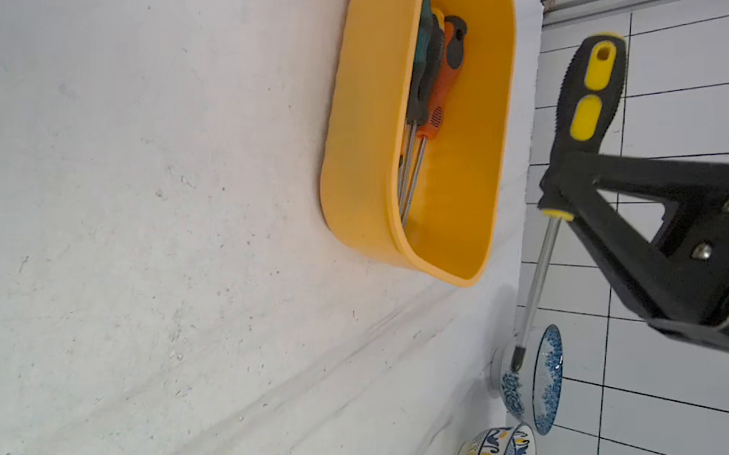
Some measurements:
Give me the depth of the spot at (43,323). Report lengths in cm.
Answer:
Its depth is about 18 cm.
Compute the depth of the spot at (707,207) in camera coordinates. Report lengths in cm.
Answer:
Roughly 23 cm from the viewpoint.
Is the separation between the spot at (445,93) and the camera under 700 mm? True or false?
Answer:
True
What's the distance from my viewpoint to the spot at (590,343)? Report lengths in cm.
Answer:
It's roughly 73 cm from the lens.
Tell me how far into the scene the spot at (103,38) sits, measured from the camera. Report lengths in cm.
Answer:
Estimated at 20 cm.
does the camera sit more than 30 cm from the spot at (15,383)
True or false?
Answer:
False
